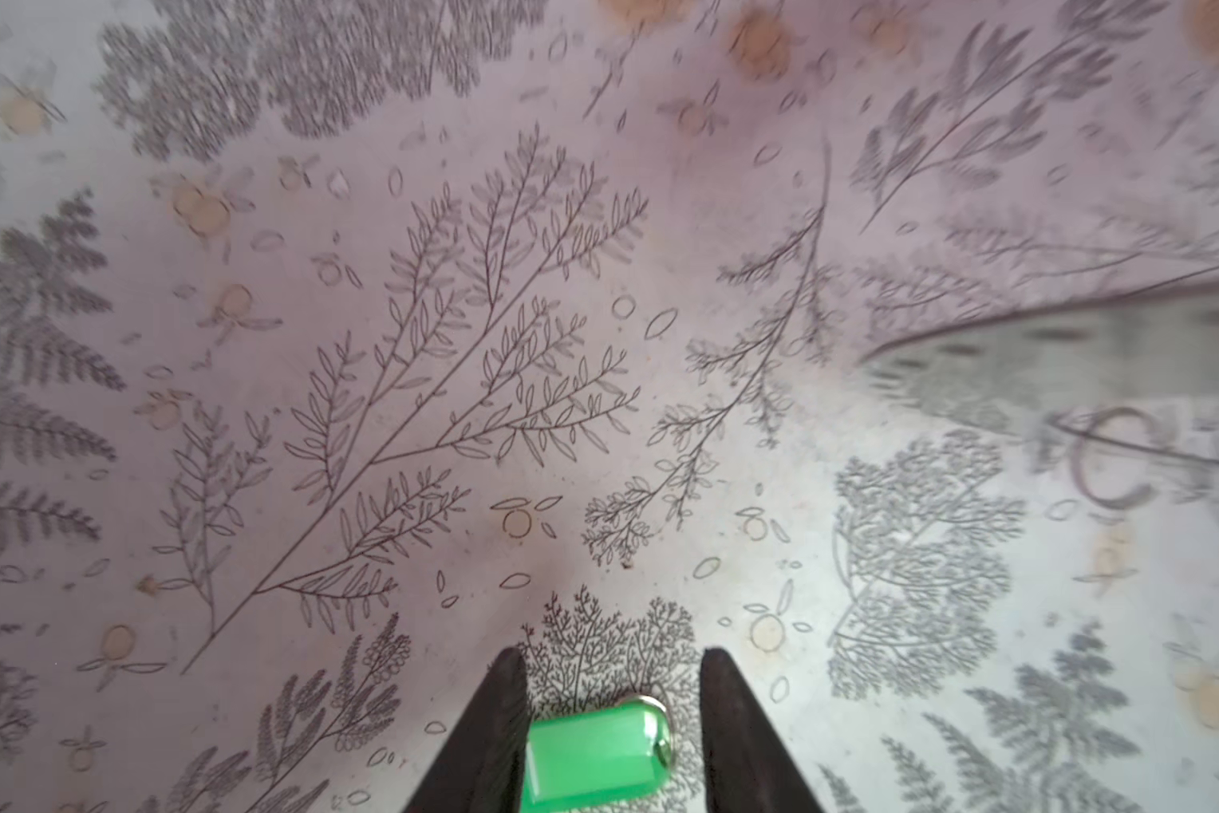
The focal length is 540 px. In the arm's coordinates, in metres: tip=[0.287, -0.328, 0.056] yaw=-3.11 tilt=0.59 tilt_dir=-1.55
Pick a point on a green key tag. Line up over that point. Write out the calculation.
Green key tag: pixel (599, 758)
Going straight down, the gripper lands at: (609, 602)
Gap right in the image ≈ -0.002 m
Gap up in the image ≈ -0.035 m
Image right, in the arm's axes = (cos(yaw), sin(yaw)) = (cos(-3.11), sin(-3.11)) = (-1.000, -0.032)
Image up, in the arm's axes = (-sin(yaw), cos(yaw)) = (0.032, -1.000)
Move = gap right × image right + gap up × image up = -0.002 × (-1.000, -0.032) + (-0.035) × (0.032, -1.000) = (0.001, 0.035) m
New position = tip + move = (0.287, -0.328) + (0.001, 0.035) = (0.288, -0.293) m
Distance to move = √(0.001² + 0.035²) = 0.035 m
Lined up before the move (within 0.02 m)? 0.035 ≥ 0.02, so no
